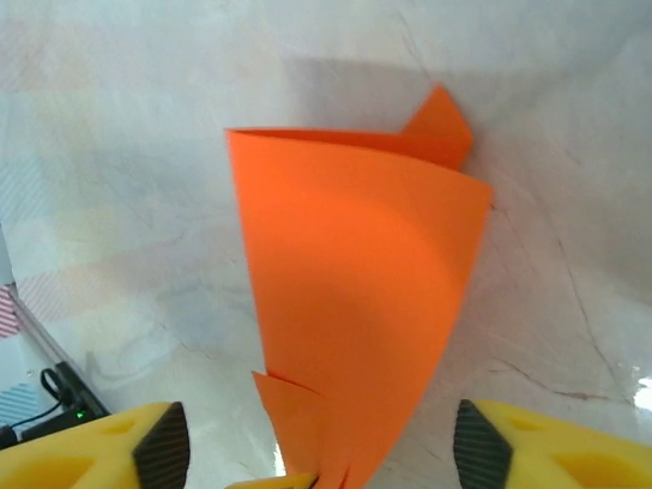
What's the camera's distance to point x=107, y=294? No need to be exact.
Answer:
36 centimetres
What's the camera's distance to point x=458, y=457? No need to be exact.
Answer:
9 centimetres
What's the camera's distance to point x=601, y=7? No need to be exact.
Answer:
10 centimetres
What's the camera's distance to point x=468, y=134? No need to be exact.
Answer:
13 centimetres
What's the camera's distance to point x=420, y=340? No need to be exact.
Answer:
14 centimetres
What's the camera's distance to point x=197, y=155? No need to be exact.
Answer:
22 centimetres
